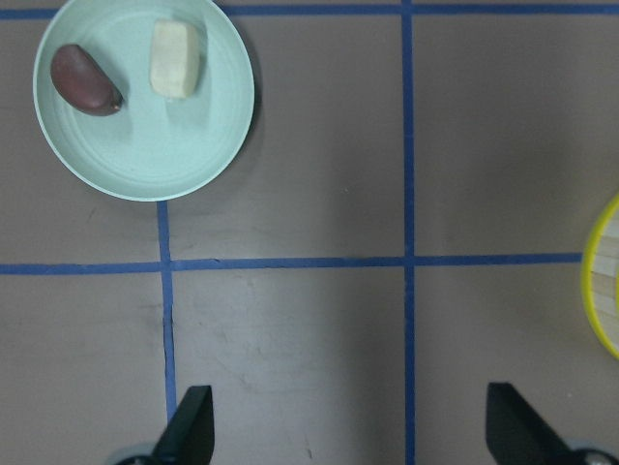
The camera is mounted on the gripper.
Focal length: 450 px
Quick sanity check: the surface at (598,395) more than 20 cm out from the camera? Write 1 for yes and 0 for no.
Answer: 1
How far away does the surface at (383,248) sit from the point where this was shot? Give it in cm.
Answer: 45.4 cm
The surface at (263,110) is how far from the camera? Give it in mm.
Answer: 436 mm
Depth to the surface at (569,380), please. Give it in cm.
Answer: 47.4 cm
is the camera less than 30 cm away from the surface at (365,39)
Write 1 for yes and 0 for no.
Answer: 0
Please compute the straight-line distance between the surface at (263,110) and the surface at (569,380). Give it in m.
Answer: 0.419 m
